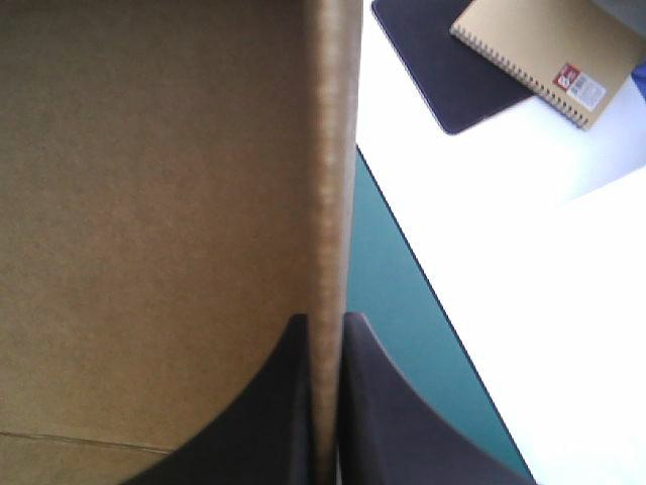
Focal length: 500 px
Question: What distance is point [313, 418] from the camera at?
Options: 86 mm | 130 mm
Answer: 86 mm

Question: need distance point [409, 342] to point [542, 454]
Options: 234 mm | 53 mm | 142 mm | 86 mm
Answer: 142 mm

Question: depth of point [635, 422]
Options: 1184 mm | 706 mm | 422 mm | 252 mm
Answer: 422 mm

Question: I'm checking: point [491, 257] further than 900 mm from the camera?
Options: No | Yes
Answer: No

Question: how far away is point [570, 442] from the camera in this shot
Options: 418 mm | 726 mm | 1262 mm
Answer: 418 mm

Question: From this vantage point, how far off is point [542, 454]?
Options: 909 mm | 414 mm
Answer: 414 mm

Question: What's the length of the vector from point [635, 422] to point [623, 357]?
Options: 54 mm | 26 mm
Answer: 54 mm

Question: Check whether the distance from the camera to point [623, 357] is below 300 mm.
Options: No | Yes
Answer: No

